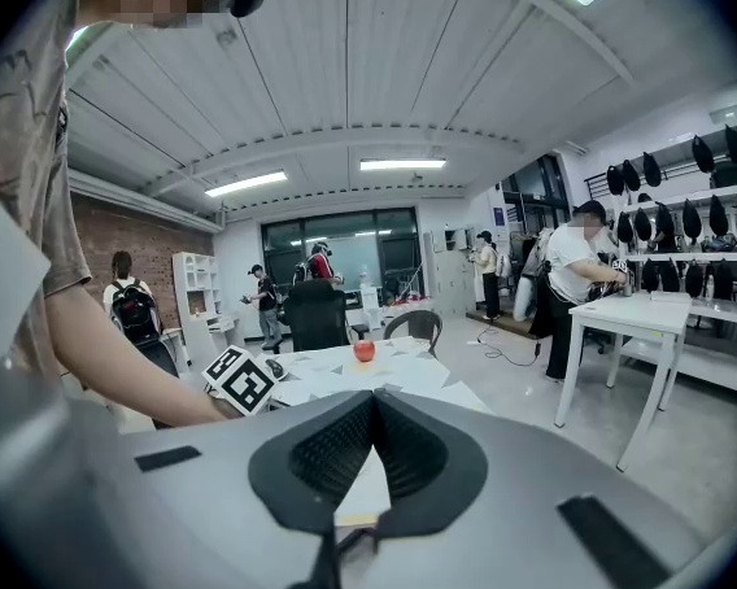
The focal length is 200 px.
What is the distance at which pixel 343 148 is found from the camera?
2.374 metres

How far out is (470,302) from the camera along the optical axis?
12.471 feet

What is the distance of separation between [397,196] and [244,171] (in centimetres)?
292.0

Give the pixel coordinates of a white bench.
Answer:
(640,314)

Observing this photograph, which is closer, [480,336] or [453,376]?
[453,376]

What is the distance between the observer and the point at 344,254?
4141mm

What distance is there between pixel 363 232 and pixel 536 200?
15.545ft

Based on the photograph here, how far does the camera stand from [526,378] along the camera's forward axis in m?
1.477

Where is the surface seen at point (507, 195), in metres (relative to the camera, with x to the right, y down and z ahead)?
(3.602, -2.583, 4.107)

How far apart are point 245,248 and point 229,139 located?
237.4 centimetres

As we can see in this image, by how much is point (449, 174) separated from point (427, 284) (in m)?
2.334

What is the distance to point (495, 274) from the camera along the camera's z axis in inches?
114.30

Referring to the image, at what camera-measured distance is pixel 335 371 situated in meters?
0.632

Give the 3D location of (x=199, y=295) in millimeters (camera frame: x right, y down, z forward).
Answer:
(-3121, 13, 2983)

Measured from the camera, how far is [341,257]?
413.8 centimetres

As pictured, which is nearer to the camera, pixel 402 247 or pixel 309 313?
pixel 309 313

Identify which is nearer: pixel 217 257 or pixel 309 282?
pixel 309 282

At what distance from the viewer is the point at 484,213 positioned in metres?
4.148
